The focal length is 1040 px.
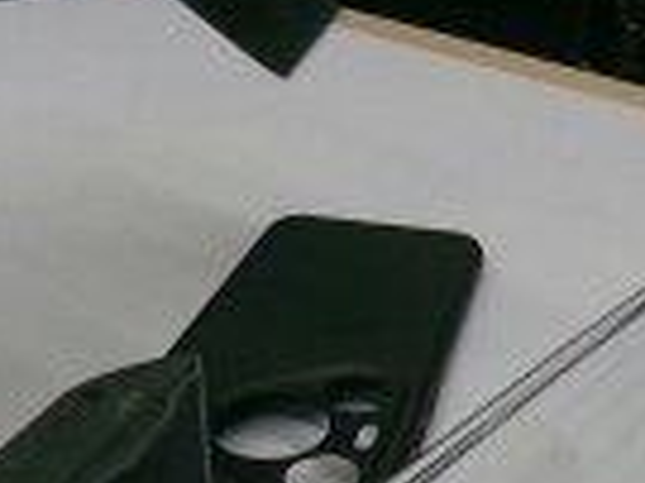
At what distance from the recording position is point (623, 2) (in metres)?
1.974

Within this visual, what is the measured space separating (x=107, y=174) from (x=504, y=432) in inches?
12.22

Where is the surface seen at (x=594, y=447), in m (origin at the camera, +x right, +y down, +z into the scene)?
(0.053, 0.040, 0.194)

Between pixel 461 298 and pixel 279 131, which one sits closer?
pixel 461 298

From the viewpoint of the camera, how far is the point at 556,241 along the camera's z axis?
15.22 inches

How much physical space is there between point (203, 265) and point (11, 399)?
0.298 ft

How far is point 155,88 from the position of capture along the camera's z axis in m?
0.548

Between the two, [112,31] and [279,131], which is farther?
[112,31]

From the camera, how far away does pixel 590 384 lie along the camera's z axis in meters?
0.185

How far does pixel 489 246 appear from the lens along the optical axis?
382 mm

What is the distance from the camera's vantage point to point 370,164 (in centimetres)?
45.7

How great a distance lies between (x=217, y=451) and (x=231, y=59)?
1.194ft

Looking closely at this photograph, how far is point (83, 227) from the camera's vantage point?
0.404m

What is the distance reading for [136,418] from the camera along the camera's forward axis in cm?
8.2

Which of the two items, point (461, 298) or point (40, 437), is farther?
point (461, 298)

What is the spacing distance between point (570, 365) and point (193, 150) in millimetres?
318

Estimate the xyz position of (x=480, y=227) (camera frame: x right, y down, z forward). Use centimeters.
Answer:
(6.1, -0.5, 39.9)

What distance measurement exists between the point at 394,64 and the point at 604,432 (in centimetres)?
41.1

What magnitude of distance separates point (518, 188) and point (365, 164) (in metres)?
0.068

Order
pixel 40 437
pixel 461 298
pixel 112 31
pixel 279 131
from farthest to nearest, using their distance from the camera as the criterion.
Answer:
pixel 112 31, pixel 279 131, pixel 461 298, pixel 40 437

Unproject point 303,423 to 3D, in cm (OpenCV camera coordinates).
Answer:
(-0.4, 4.9, 27.9)

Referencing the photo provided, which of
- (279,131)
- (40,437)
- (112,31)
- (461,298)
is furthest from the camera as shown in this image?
(112,31)

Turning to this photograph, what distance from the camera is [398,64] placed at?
58.5 centimetres
